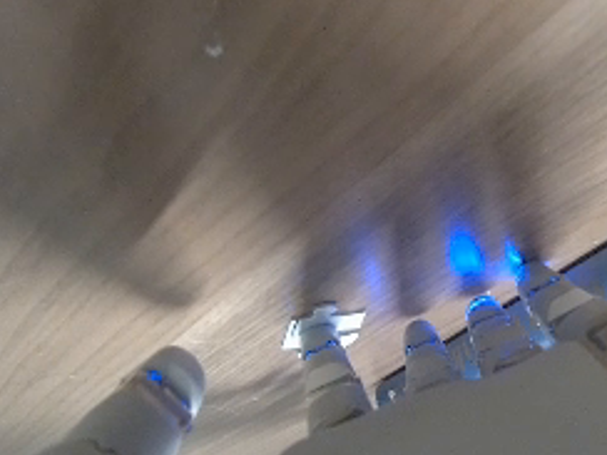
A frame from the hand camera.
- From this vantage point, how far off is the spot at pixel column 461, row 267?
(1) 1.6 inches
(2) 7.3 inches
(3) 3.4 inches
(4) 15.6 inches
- (2)
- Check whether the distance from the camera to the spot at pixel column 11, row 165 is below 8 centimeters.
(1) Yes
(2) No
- (2)
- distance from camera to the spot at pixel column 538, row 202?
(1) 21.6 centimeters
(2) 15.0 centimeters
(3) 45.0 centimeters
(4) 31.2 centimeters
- (2)
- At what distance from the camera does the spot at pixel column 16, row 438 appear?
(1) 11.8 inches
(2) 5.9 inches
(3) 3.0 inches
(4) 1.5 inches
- (1)
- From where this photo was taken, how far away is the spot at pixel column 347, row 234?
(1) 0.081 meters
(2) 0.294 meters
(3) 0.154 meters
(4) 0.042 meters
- (3)
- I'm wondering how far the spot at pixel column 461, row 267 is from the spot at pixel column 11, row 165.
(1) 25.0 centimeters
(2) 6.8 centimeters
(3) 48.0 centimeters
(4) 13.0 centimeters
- (4)
